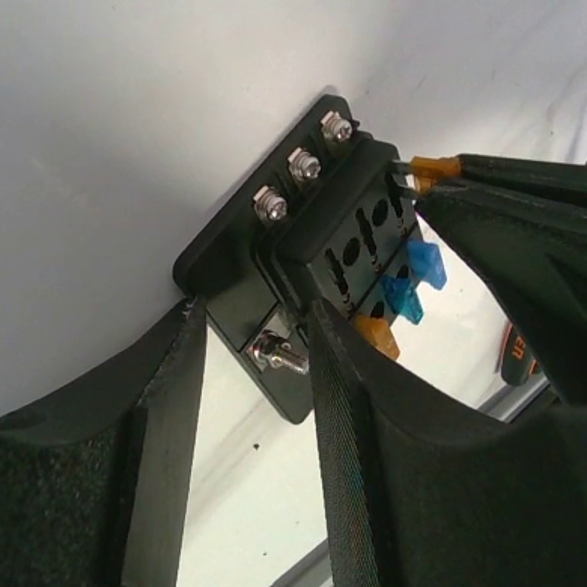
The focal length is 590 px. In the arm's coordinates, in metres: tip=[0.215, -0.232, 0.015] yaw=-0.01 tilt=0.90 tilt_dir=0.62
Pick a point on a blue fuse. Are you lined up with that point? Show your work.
Blue fuse: at (425, 253)
Going straight down, the gripper lands at: (228, 302)
Gap right in the image ≈ 0.060 m
Gap up in the image ≈ 0.001 m
Image right, in the arm's axes = (cos(yaw), sin(yaw)) = (cos(-0.01), sin(-0.01)) = (1.000, -0.010)
Image up, in the arm's axes = (-sin(yaw), cos(yaw)) = (0.010, 1.000)
Move = gap right · image right + gap up · image up = 0.060 · (1.000, -0.010) + 0.001 · (0.010, 1.000) = (0.060, 0.000) m
Goal = tip + move = (0.215, -0.232) + (0.060, 0.000) = (0.275, -0.232) m
Distance to move = √(0.060² + 0.000²) = 0.060 m
Lined up (within 0.02 m)? 0.060 ≥ 0.02, so no
